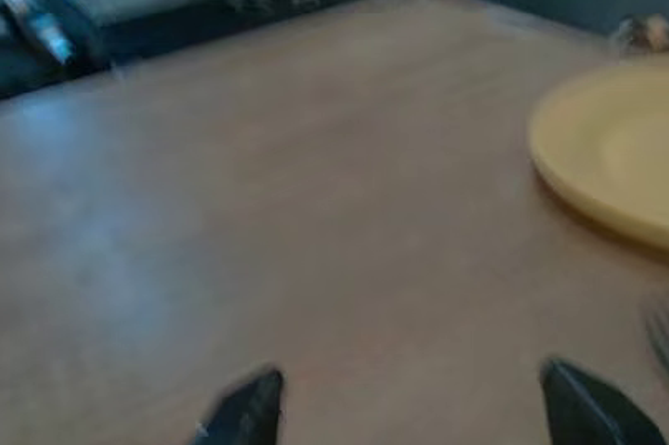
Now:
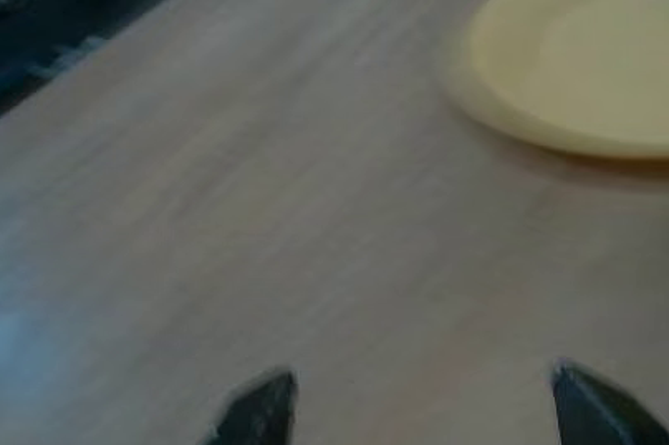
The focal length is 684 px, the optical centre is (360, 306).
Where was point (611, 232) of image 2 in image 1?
[571, 286]
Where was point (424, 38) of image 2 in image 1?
[513, 93]
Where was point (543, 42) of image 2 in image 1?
[606, 119]
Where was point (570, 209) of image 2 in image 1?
[548, 257]
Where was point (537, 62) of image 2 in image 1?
[590, 132]
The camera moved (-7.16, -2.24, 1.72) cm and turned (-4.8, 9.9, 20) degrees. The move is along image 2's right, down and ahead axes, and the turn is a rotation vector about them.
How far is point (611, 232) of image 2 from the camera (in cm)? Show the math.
In image 1: (571, 286)
Lens distortion: small
With the camera's turn undone = (571, 286) rotated by (4.8, -9.9, -20) degrees = (422, 182)
Shift in x = 422 − 611 = -189 px
Pixels from centre = 422 − 360 = 62 px
Depth = (focal length × move right − pixels from centre × move ahead) ÷ shift = (684 × (-7.16) − 62 × 1.72) ÷ (-189) = (-4897.44 − 106.64) ÷ (-189) = -5004.08 ÷ (-189) = 26.5 cm
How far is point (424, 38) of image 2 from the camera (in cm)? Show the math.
In image 1: (513, 93)
Lens distortion: small
With the camera's turn undone = (513, 93) rotated by (4.8, -9.9, -20) degrees = (305, 13)
Shift in x = 305 − 424 = -119 px
Pixels from centre = 305 − 360 = -55 px
Depth = (focal length × move right − pixels from centre × move ahead) ÷ shift = (684 × (-7.16) − (-55) × 1.72) ÷ (-119) = (-4897.44 − (-94.6)) ÷ (-119) = -4802.84 ÷ (-119) = 40.4 cm
